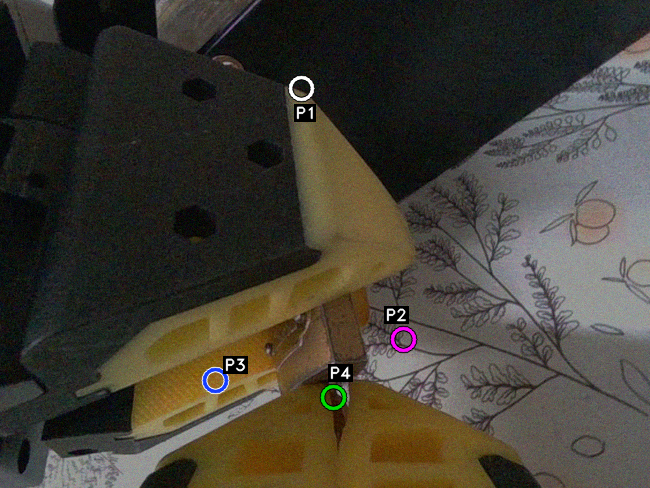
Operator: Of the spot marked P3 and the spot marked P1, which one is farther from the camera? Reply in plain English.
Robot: Of the pair the spot marked P1 and the spot marked P3, the one farther out is the spot marked P1.
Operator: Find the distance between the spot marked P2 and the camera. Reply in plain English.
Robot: The depth of the spot marked P2 is 13.8 cm.
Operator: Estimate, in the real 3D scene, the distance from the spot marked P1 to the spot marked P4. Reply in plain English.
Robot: The spot marked P1 and the spot marked P4 sit about 8.4 cm from each other.
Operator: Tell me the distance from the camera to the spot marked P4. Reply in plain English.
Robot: The spot marked P4 is at a depth of 8.3 cm.
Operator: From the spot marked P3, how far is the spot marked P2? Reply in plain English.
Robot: The real-world distance between the spot marked P3 and the spot marked P2 is approximately 6.3 cm.
